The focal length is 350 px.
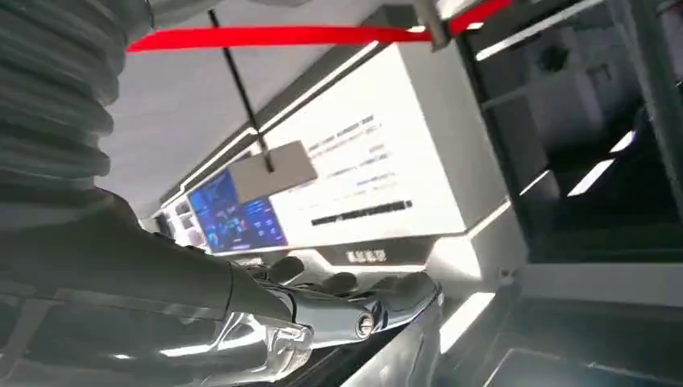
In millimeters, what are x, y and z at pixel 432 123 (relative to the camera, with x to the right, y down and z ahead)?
(785, -630, 3036)

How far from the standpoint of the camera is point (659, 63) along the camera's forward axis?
2.407 m

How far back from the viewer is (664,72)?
2.402 meters

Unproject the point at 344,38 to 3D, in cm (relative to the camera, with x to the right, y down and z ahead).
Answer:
(0.7, -46.5, 102.4)

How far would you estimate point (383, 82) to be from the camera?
124.49 inches

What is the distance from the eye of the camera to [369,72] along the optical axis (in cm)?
323.0

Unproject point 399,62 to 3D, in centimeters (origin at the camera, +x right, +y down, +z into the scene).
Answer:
(48.9, -114.4, 298.0)

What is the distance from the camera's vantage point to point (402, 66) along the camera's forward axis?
2962 mm

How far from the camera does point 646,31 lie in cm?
240.7

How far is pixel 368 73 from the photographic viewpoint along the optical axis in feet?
10.644

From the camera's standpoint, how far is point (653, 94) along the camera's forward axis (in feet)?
8.059

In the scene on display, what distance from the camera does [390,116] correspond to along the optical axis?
322.4 centimetres
